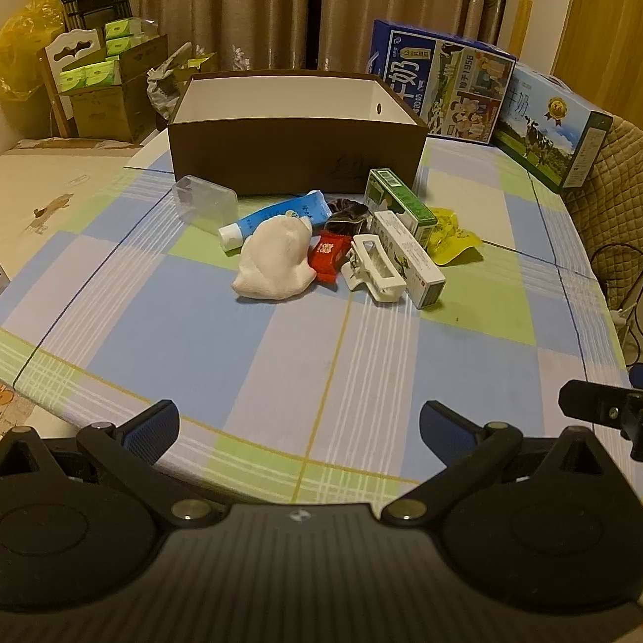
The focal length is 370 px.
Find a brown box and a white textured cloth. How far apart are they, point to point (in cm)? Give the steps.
Brown box: pixel (252, 132), depth ≈ 41.5 cm
White textured cloth: pixel (274, 268), depth ≈ 36.5 cm
Difference in the image plane ≈ 18.2 cm
Depth difference = 41.5 - 36.5 = 5.0 cm
Straight-line distance = sqrt(difference in the image plane^2 + depth difference^2) = sqrt(18.2^2 + 5.0^2) = 18.9 cm
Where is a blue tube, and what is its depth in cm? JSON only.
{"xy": [312, 206], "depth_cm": 44.7}
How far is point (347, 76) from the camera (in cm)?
57.1
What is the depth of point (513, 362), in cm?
34.4
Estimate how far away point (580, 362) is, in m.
0.346
